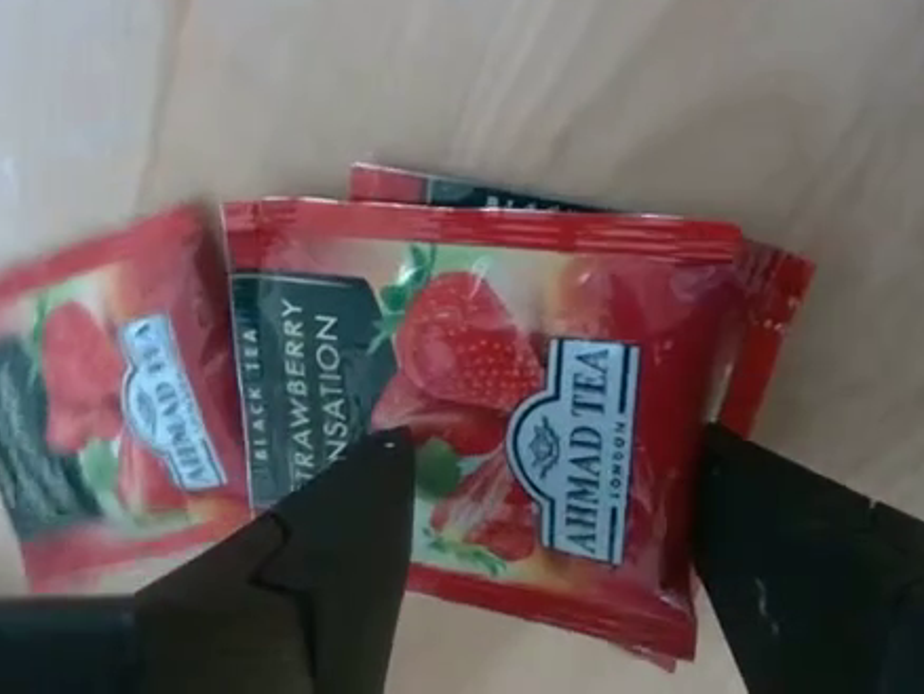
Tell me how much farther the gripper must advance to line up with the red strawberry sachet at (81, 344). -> Around 19 millimetres
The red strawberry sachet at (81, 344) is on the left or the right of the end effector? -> Left
